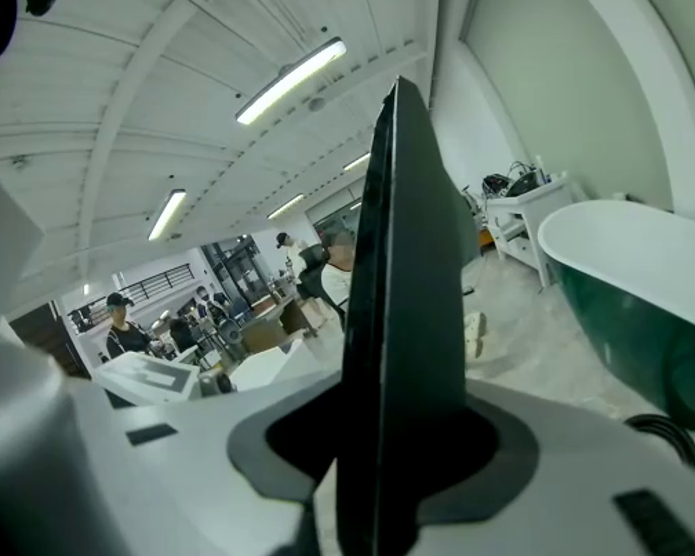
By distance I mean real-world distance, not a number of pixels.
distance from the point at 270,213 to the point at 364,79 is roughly 3.67 metres
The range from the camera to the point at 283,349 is 1.61 metres.
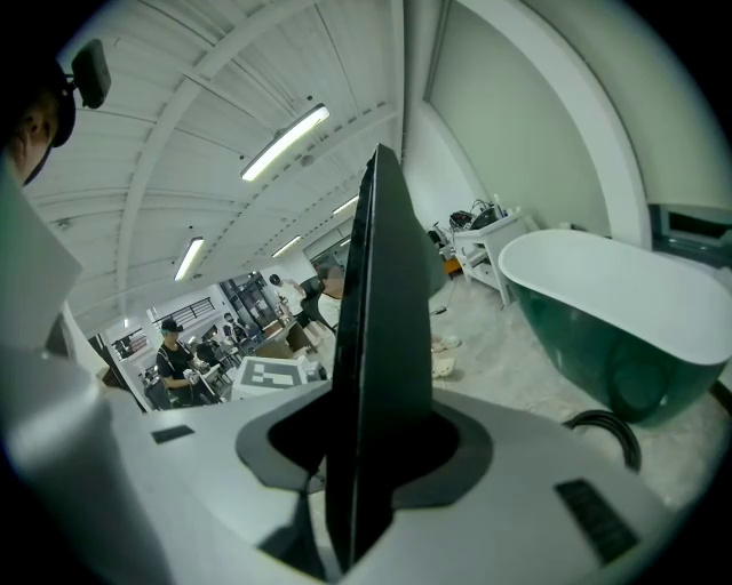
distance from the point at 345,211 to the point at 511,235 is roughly 4.00 metres
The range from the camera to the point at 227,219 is 2.33 metres.
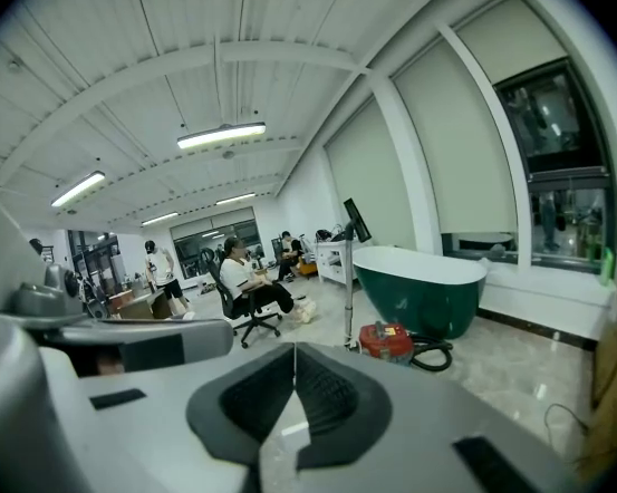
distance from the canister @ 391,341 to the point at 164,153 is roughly 3.57 metres
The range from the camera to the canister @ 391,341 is 0.73 metres.
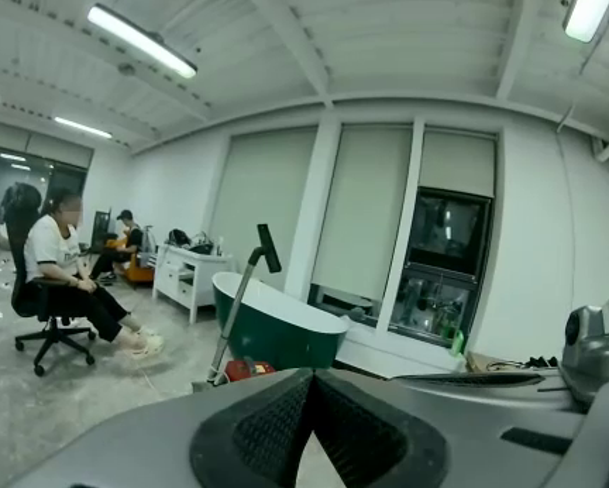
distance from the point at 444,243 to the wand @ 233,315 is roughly 1.91 metres
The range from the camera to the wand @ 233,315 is 0.83 metres.
